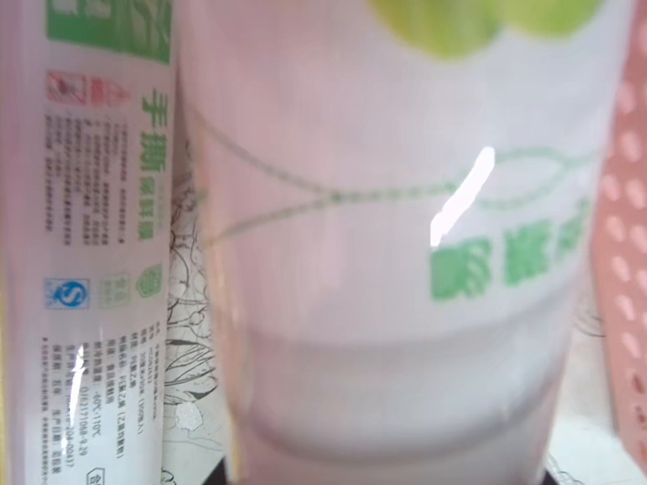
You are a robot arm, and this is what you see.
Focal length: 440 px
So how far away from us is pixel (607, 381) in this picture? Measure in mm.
About 180 mm.
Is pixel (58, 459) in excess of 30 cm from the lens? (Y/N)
N.
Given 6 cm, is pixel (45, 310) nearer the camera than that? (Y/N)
N.
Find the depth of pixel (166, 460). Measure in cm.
About 20.4 cm.
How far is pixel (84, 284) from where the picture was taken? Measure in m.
About 0.138 m.
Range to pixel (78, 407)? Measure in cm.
About 14.6 cm.
